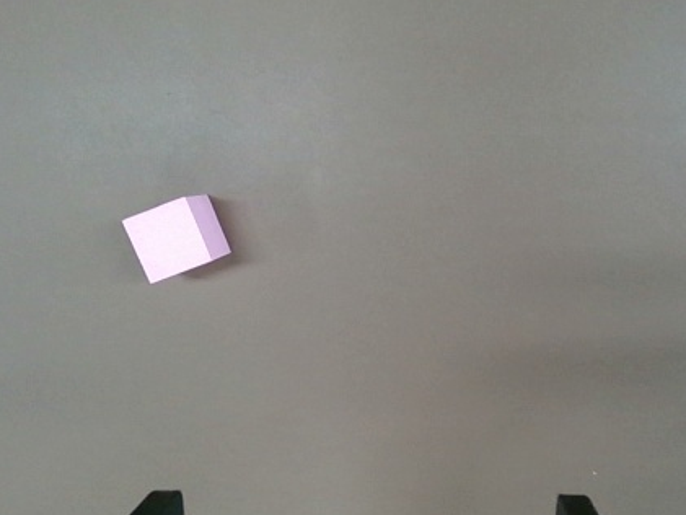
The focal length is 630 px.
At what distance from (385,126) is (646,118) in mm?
240

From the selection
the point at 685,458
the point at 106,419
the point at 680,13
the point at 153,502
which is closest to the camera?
the point at 153,502

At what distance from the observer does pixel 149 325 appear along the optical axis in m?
0.65

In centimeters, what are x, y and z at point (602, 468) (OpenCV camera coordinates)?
(26.2, 21.3, 60.4)

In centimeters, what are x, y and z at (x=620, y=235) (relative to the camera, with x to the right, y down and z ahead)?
(26.2, -2.1, 57.5)

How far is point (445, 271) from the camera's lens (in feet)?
1.97

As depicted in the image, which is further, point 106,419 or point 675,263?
point 106,419

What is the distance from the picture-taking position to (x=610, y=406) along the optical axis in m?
0.59

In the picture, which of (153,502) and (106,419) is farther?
(106,419)

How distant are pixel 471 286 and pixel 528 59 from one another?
0.21m

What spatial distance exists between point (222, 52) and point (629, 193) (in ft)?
1.31

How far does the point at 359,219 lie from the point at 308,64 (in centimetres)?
14.8

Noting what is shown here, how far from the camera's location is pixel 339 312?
61.8 cm

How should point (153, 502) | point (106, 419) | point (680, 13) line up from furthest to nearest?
point (106, 419), point (680, 13), point (153, 502)

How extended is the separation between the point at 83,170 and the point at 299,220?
0.21 metres

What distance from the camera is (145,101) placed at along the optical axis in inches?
24.35

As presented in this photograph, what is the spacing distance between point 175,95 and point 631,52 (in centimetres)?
42.0

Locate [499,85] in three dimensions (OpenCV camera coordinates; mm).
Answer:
(143, -157, 573)

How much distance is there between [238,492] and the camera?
65.7cm

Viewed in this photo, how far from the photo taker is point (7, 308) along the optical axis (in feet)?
2.17

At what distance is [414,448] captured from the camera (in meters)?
0.63

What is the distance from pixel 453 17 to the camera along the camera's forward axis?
57.1 cm

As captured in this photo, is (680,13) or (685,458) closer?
(680,13)
